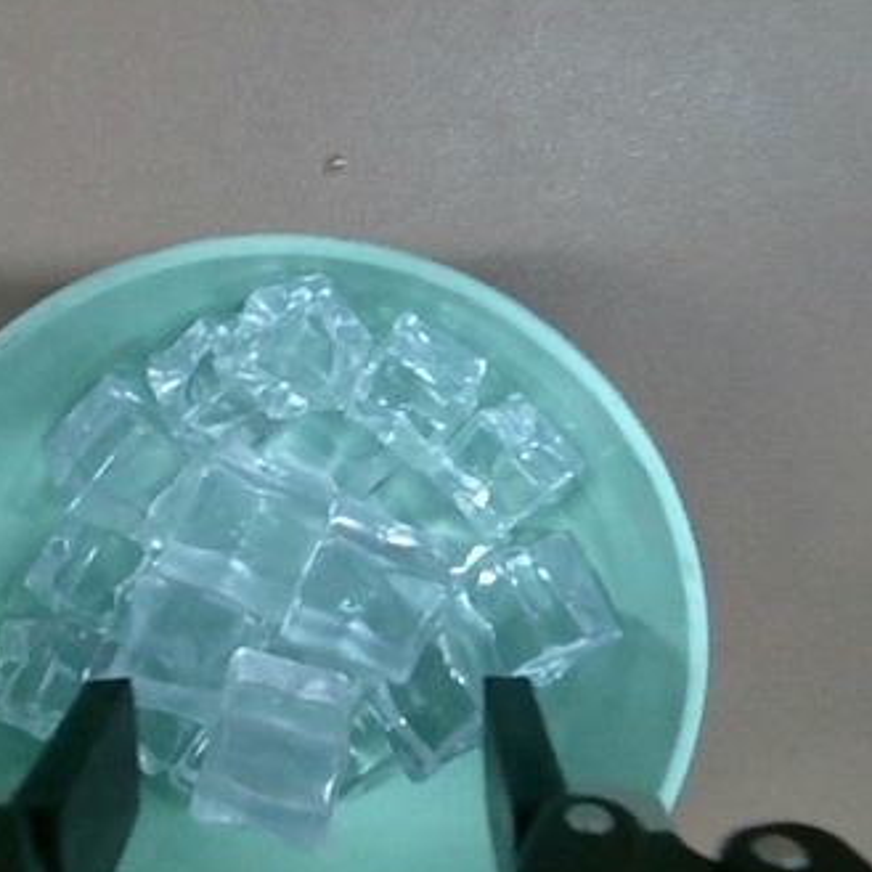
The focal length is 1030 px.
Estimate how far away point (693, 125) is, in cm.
20.3
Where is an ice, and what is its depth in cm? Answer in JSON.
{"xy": [276, 754], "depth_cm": 18.2}
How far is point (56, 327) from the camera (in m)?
0.158
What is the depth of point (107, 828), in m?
0.141
